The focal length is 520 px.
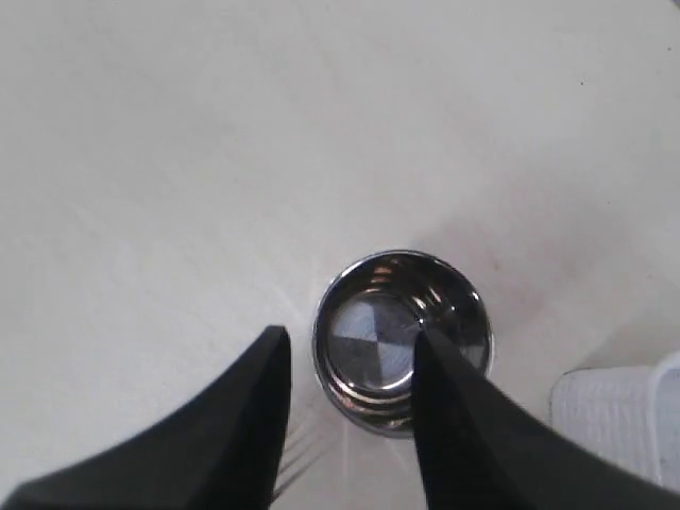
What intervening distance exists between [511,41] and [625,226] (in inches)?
4.80

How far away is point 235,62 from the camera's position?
28.9 centimetres

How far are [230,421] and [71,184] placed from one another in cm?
23.3

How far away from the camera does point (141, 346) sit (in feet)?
0.84

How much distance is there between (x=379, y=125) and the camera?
28.8cm

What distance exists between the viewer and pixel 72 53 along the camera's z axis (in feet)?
0.93

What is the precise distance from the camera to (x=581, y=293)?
278mm

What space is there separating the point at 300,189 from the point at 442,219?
7.8 centimetres

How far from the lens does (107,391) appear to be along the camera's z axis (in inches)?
9.85

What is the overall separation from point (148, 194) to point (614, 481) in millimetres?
251

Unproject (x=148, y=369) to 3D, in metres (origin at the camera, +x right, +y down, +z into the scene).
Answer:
(-0.092, 0.065, 0.254)

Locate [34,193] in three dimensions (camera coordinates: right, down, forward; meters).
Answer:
(-0.153, -0.021, 0.267)

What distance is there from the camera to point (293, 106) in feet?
0.94

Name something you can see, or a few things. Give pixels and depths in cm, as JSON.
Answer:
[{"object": "steel cup", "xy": [367, 351], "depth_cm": 26.1}]

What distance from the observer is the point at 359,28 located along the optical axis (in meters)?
0.30

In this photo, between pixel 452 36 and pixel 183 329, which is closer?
pixel 183 329

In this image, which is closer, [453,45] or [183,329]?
[183,329]
